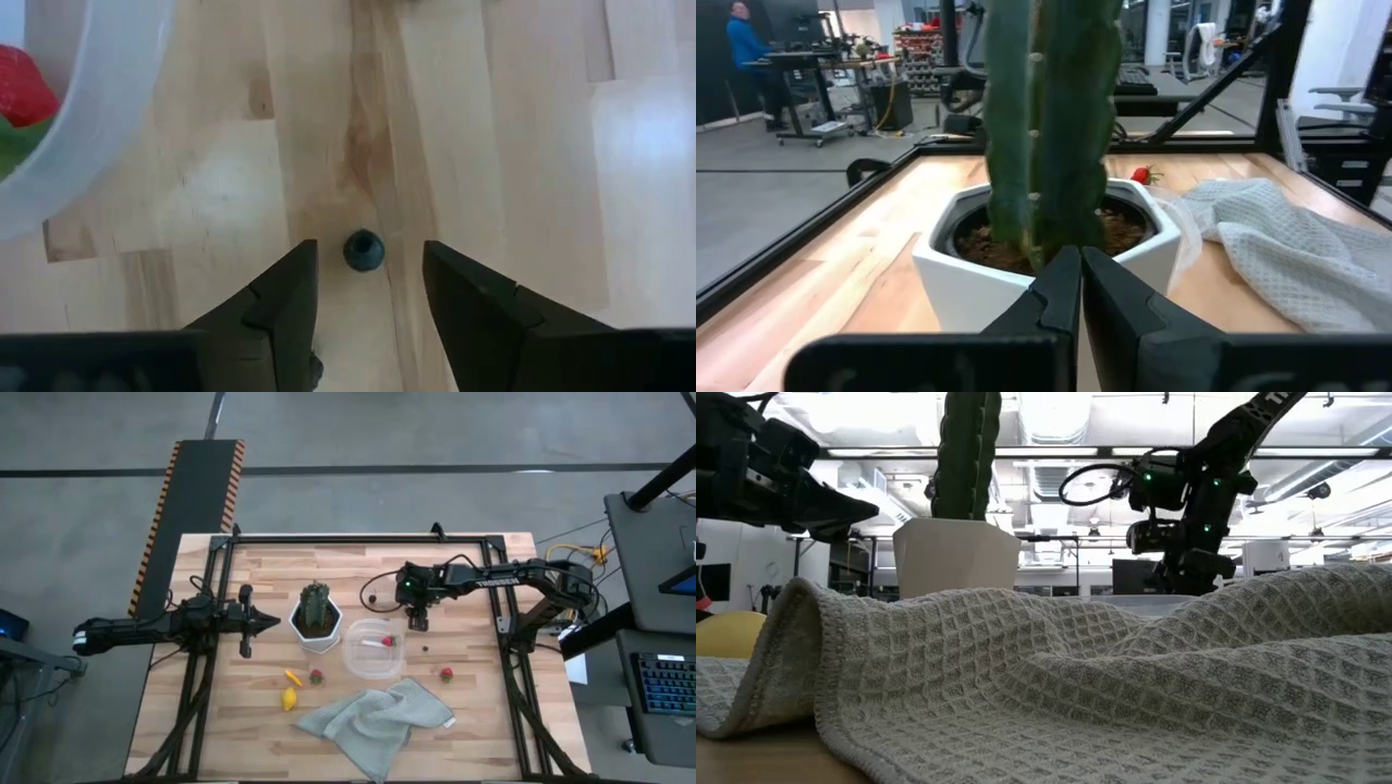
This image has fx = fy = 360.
The strawberry located at (21, 89) — how much sideways and how much up or down to line up? (in metres) Answer in a sentence.
Answer: You point straight at the strawberry located at (21, 89) after moving 0.106 meters to the left and 0.049 meters up.
